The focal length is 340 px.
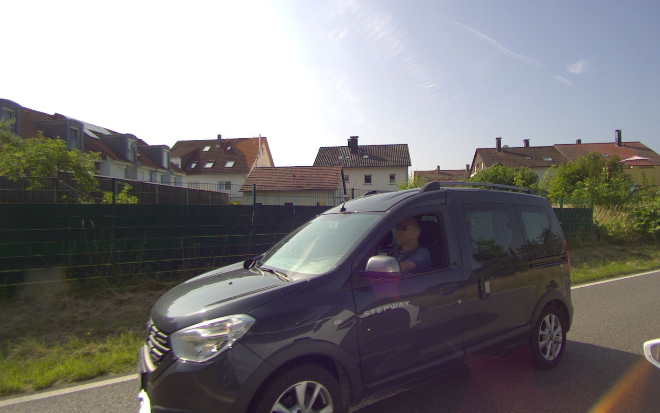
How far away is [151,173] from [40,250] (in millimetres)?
33784

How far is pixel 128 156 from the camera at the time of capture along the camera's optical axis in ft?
108

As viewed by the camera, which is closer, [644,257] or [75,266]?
[75,266]

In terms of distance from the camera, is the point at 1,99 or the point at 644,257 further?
the point at 1,99

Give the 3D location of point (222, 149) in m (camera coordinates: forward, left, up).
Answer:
(50.61, 16.41, 8.57)

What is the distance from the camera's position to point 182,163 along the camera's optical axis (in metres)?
48.8

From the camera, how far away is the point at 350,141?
1897 inches

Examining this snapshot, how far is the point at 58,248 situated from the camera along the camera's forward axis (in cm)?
546

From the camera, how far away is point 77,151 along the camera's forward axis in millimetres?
8801

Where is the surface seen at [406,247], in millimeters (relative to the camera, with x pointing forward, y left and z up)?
(4471, -974, -491)

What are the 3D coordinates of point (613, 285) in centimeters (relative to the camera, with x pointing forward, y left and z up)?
(748, -621, -161)

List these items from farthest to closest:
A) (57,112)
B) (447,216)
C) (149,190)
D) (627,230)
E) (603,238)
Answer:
(57,112) > (149,190) > (627,230) > (603,238) > (447,216)

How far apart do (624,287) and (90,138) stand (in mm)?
36990

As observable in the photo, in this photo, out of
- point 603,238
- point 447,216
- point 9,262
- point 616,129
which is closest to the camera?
point 447,216

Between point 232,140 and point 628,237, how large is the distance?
158 feet

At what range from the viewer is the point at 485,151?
164 feet

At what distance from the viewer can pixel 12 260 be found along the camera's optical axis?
17.1 ft

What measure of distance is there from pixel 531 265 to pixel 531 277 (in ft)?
0.71

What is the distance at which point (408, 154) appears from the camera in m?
45.3

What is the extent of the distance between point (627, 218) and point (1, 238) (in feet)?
72.7

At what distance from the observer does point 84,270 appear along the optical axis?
5482 mm

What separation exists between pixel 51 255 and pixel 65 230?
1.41ft

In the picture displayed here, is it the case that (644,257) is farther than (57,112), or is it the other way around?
(57,112)
